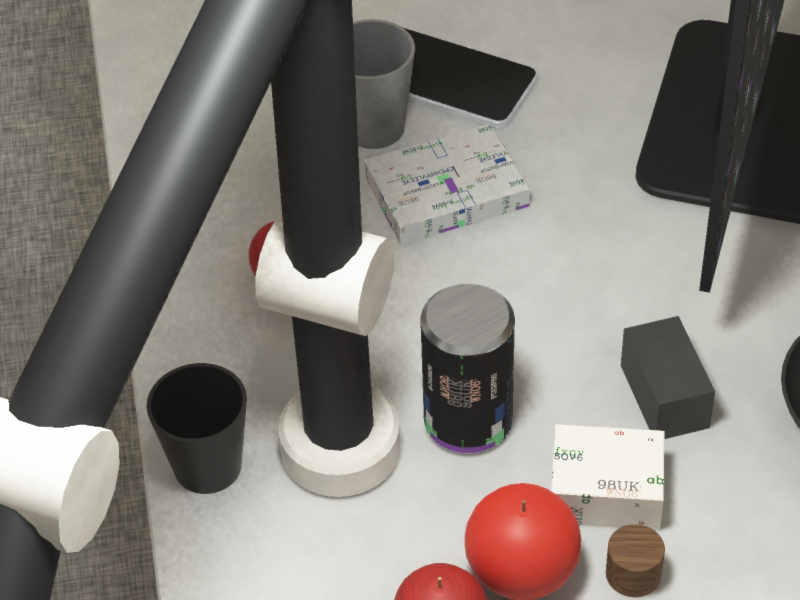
I need to know which of the box seen at column 610, row 474 and point column 231, row 43 is farther from the camera. box seen at column 610, row 474
I'm trying to figure out how much farther back the phone seen at column 468, row 81 is than point column 89, row 456. Any idea in metres? 0.69
Estimate how far from the lens the block seen at column 667, row 377 is. Give it in metres. 1.44
